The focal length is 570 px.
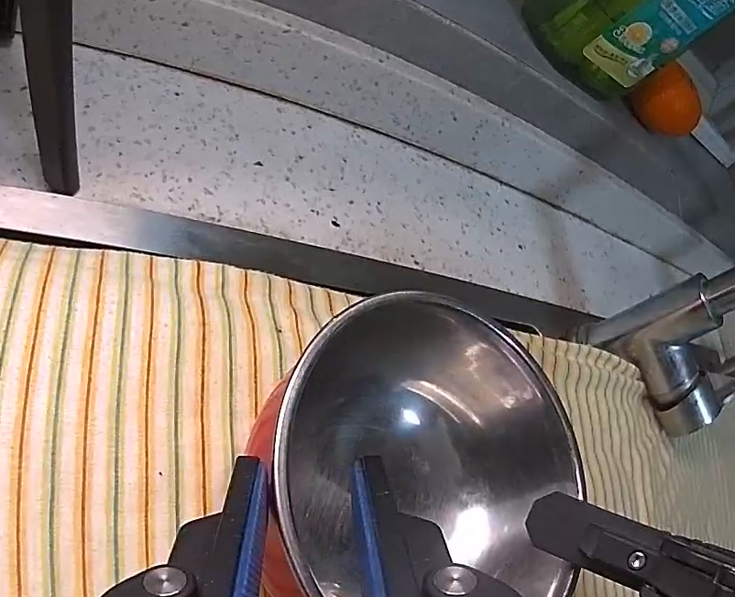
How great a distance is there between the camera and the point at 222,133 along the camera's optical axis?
263 millimetres

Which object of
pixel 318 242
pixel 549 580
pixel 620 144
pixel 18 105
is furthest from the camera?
pixel 620 144

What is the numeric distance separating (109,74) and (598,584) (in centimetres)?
34.9

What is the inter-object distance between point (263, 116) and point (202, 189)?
0.066 metres

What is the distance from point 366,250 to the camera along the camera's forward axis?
0.285 metres

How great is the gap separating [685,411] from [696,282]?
79mm

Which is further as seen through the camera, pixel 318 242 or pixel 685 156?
pixel 685 156

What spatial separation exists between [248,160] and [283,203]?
2.8 cm

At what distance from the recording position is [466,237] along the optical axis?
34.0cm

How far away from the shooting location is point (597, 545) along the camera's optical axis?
14.1 cm

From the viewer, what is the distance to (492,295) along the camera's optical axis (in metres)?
0.324

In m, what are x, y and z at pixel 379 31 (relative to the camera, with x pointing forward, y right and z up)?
(0.276, 0.009, 0.142)

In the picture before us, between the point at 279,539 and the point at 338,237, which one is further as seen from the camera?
the point at 338,237

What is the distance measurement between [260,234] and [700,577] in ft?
0.712

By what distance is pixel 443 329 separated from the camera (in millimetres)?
172

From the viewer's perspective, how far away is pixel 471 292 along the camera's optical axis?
313 millimetres

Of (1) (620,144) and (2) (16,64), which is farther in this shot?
(1) (620,144)

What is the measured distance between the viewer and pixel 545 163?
381 millimetres

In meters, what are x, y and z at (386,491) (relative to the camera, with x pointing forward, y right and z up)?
(0.107, 0.004, -0.038)

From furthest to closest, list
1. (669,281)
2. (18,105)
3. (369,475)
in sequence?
(669,281), (18,105), (369,475)

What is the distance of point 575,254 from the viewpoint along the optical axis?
0.416m

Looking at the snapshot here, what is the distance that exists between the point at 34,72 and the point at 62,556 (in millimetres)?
149

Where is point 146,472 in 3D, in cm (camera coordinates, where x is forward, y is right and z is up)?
(14.8, -6.3, -5.0)
